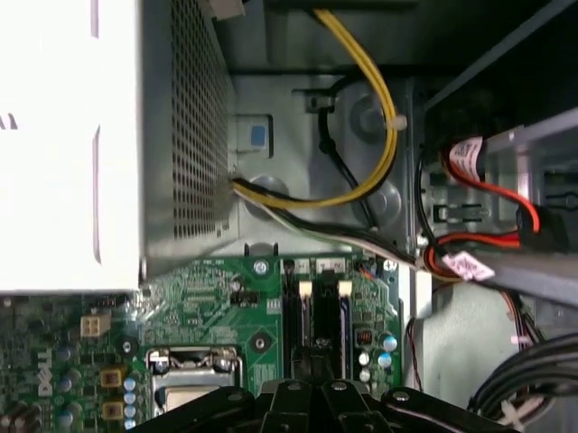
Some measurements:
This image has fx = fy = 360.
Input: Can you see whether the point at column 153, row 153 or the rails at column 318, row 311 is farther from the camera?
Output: The rails at column 318, row 311.
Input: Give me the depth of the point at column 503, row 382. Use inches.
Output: Approximately 6.2 in.
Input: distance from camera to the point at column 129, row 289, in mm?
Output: Approximately 61 mm.
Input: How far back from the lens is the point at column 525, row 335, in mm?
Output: Approximately 167 mm.
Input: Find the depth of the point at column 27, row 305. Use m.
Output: Approximately 0.200 m.
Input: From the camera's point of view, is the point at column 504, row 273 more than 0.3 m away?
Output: No.
